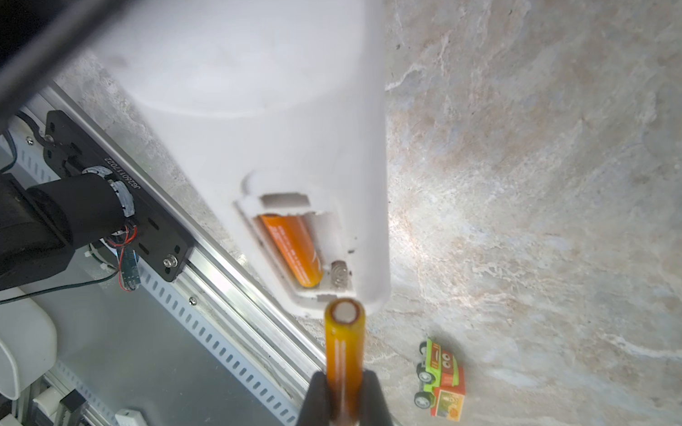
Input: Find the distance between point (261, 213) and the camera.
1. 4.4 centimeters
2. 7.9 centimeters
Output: 2.
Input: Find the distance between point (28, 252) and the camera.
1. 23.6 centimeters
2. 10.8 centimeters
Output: 1.
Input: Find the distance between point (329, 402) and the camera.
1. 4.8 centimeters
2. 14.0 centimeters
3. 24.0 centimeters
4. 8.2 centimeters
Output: 4.
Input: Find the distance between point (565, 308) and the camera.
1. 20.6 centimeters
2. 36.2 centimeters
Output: 1.
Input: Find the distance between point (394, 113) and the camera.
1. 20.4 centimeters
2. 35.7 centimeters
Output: 1.
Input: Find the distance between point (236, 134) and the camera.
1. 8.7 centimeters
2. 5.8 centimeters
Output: 2.
